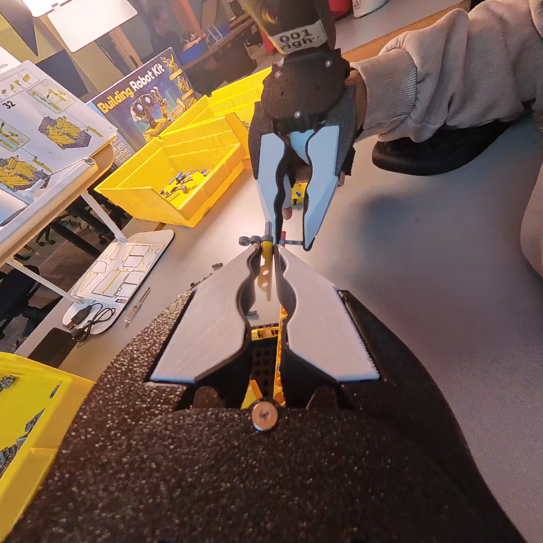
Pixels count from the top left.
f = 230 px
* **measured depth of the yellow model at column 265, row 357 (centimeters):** 19.0
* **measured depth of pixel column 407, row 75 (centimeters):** 23.2
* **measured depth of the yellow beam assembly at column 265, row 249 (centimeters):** 14.5
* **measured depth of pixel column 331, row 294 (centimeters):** 9.5
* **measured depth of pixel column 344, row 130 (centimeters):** 18.5
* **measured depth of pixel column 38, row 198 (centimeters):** 30.8
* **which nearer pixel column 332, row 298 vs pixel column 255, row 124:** pixel column 332, row 298
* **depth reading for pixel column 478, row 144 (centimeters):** 26.2
